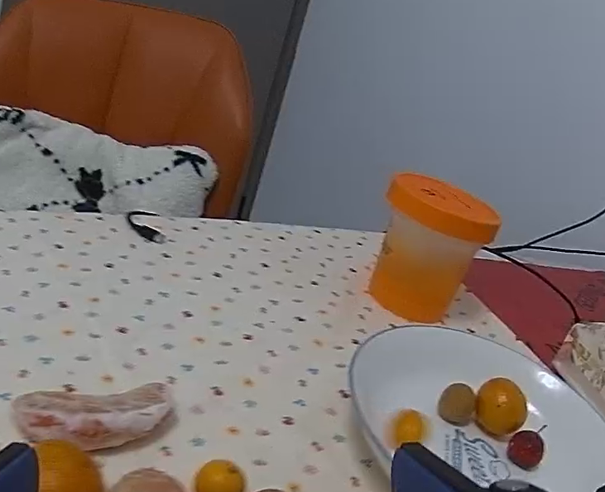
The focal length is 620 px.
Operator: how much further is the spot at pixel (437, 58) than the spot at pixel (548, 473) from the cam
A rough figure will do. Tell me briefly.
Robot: About 981 mm.
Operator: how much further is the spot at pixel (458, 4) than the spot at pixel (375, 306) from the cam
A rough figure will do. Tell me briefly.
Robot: About 756 mm.
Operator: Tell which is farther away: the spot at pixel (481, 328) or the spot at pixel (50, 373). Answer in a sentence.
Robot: That would be the spot at pixel (481, 328).
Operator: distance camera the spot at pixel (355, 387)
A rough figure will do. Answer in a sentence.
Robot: The camera is 343 mm from the spot at pixel (355, 387).
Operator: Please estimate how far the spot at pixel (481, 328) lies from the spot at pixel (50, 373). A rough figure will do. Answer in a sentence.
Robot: They're about 383 mm apart.
